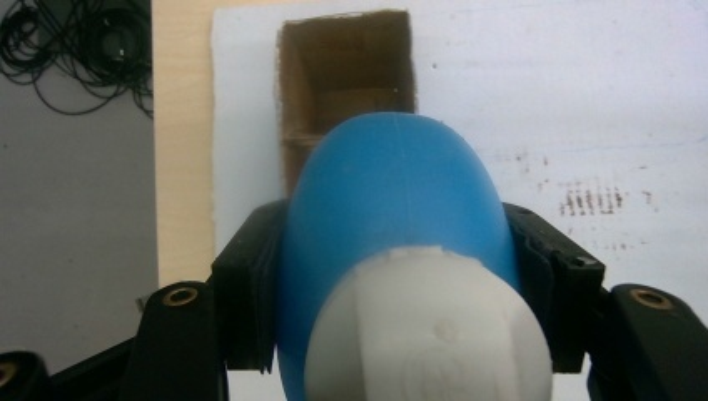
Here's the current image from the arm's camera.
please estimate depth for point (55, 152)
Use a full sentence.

The estimated depth of point (55, 152) from the camera is 1.168 m.

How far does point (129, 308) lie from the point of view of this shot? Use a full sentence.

The distance from the camera to point (129, 308) is 1.132 m.

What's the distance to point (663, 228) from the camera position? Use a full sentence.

Point (663, 228) sits 0.418 m from the camera.

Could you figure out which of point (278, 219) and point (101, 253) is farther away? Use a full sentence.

Between point (278, 219) and point (101, 253), the more distant from the lens is point (101, 253).

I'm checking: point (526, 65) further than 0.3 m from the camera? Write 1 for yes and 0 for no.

1

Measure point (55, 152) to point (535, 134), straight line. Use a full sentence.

The 3D distance between point (55, 152) and point (535, 134) comes to 1.399 m.

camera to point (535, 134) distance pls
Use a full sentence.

Measured from the camera, point (535, 134) is 0.430 m away.

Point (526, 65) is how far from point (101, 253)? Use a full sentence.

Going straight from point (101, 253) to point (526, 65) covers 1.280 m.

